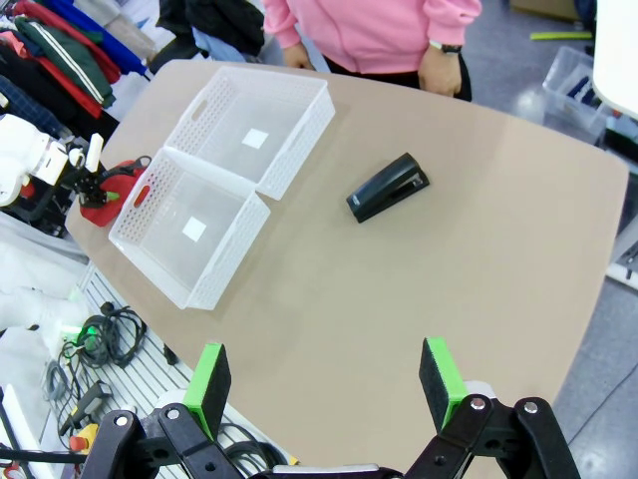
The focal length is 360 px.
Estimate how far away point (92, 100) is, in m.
1.525
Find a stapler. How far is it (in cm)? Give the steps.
Location: (389, 187)
Endpoints: (351, 211), (420, 166)
Size in pixels = sqrt((420 - 351)^2 + (211 - 166)^2) = 82 px
Actual size ≈ 11.3 cm
Depth = focal length * actual size / size in pixels = 360 * 11.3 / 82 = 49.6 cm
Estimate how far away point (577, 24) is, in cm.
143.8
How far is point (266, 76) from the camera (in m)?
0.635
